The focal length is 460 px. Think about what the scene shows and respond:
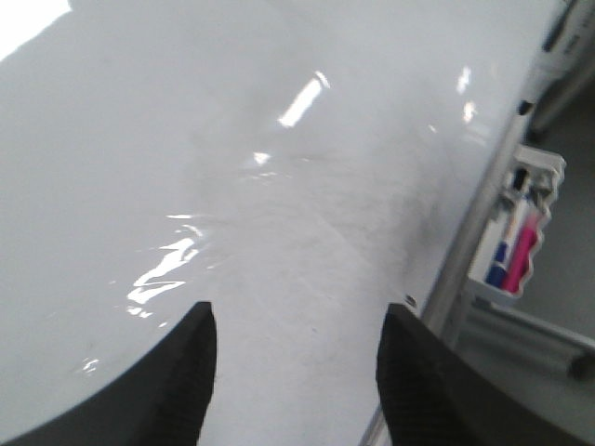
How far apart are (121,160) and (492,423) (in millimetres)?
223

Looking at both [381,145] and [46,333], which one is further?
[381,145]

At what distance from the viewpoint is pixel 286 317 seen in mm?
274

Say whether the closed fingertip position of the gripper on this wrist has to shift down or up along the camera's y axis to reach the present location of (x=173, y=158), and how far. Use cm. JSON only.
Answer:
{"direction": "up", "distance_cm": 5.9}

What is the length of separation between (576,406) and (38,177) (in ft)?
4.174

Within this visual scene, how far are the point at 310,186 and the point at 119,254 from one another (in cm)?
12.7

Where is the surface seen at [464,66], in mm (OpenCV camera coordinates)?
(149, -124, 414)

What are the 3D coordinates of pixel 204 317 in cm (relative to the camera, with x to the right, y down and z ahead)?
(-2.1, 2.5, 10.1)

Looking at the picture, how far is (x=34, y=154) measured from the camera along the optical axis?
8.88 inches

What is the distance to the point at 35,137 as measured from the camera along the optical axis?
0.746 ft

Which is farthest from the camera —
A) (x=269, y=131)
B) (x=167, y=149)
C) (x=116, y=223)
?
(x=269, y=131)

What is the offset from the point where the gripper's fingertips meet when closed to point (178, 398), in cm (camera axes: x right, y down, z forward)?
(-2.1, 0.2, -3.2)

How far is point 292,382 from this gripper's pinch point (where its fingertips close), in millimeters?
166

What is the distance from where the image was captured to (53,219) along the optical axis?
223 mm

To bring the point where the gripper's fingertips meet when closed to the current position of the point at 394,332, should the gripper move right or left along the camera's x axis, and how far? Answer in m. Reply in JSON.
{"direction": "right", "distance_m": 0.021}

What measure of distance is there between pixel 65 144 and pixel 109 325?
0.093m

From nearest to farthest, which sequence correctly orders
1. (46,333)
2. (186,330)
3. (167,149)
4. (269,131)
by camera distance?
(186,330), (46,333), (167,149), (269,131)

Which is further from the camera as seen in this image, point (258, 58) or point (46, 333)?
point (258, 58)

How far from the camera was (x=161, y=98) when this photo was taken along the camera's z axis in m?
0.264

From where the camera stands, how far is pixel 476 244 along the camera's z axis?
35.8 centimetres

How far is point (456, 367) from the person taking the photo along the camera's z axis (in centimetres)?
8.4

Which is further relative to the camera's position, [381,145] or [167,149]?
[381,145]

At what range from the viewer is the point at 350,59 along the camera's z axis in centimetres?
34.7

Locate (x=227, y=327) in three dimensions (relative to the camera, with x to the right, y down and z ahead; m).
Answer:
(-0.039, 0.068, 0.255)

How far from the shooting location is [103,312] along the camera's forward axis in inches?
8.89

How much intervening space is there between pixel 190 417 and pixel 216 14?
26.3 centimetres

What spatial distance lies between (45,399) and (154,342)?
0.052 metres
